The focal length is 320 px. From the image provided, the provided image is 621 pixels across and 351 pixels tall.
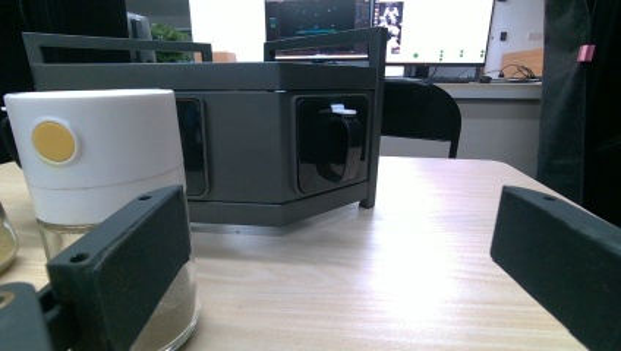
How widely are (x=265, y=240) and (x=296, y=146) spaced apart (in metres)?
0.091

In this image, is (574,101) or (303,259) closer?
(303,259)

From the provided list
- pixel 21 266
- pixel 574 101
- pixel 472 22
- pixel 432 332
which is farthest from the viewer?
pixel 472 22

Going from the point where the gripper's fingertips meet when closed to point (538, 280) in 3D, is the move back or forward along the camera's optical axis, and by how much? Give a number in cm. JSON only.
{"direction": "back", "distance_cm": 3.2}

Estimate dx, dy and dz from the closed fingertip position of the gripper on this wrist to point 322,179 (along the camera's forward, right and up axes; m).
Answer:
(0.166, 0.003, 0.003)

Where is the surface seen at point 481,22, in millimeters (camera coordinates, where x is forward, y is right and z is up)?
(1658, 898, 803)

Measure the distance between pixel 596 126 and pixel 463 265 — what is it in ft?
4.357

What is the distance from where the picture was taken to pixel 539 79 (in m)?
1.615

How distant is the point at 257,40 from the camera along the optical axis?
395.6cm

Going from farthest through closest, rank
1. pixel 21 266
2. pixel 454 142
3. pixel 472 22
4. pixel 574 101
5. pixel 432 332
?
pixel 472 22 > pixel 574 101 > pixel 454 142 > pixel 21 266 > pixel 432 332

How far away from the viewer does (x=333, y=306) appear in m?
0.196

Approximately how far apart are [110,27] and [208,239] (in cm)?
150.5

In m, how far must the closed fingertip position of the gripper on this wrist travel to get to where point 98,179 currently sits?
0.094

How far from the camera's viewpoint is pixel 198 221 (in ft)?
0.904

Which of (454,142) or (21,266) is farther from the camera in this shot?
(454,142)

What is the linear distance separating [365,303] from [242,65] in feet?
0.606

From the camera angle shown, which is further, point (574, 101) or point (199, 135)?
point (574, 101)

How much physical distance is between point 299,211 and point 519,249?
0.197m

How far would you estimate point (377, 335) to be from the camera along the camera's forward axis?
0.172 m

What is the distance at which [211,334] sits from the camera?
0.173 metres

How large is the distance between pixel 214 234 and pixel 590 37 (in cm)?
143.7

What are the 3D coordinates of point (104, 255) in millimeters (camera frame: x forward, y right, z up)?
(60, -39, -15)

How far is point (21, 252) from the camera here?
0.818 ft

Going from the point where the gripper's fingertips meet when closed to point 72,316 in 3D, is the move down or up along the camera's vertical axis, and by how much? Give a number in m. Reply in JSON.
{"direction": "down", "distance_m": 0.019}

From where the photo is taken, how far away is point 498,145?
1.568 m

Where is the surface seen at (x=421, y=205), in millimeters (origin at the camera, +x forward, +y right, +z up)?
(359, 125, -34)

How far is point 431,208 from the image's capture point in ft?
1.147
